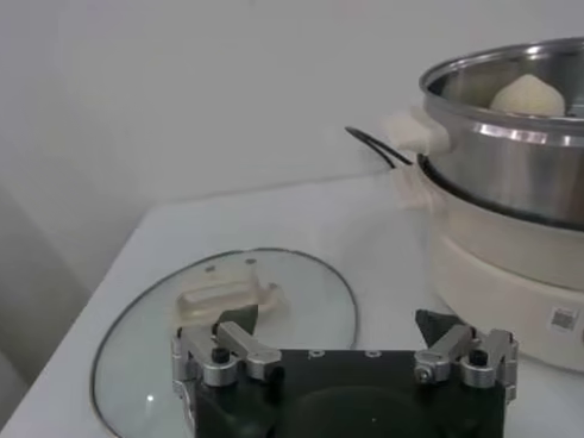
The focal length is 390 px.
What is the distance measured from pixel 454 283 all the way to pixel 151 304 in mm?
348

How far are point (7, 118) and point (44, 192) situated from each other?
0.132 m

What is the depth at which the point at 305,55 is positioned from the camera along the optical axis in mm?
603

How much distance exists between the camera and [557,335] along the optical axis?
29.8 centimetres

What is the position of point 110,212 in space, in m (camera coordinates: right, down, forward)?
(-0.332, -0.012, 0.737)

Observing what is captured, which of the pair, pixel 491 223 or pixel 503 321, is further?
pixel 503 321

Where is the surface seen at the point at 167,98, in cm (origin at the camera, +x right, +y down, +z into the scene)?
(-19.8, -19.2, 63.6)

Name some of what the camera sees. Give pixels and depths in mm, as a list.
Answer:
- lid [327, 298]: 444 mm
- steamer [577, 167]: 236 mm

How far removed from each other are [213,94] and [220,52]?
6.5 centimetres

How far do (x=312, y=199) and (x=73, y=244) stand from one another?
0.473 metres

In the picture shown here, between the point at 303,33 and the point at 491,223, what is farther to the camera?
the point at 303,33

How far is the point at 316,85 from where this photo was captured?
626 mm

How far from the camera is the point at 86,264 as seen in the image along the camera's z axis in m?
0.796

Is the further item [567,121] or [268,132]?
[268,132]

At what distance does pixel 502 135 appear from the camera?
259mm

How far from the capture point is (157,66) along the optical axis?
0.613 metres

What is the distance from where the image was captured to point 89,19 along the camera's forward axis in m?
0.580

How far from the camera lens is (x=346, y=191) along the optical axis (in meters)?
0.663
